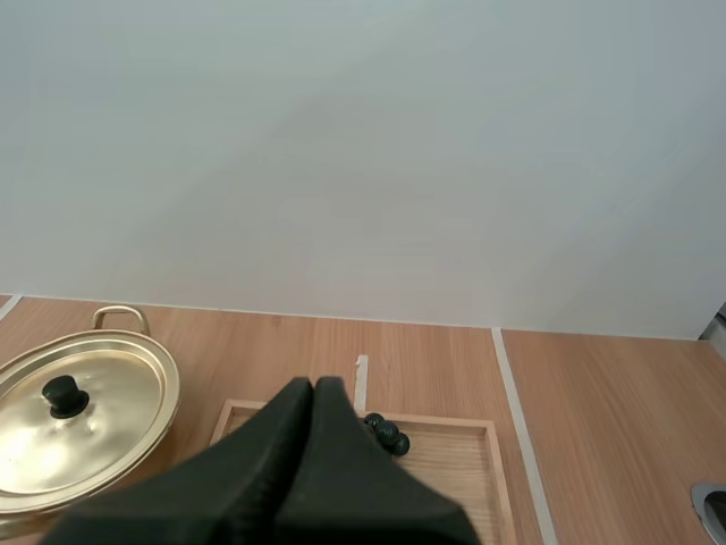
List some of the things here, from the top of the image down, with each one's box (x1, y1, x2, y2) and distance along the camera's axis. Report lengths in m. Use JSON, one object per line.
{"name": "gold pot with lid", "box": [0, 305, 180, 539], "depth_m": 0.349}
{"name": "wooden tray", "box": [212, 400, 516, 545], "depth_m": 0.406}
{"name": "dark green grape bunch", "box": [363, 413, 411, 456], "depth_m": 0.373}

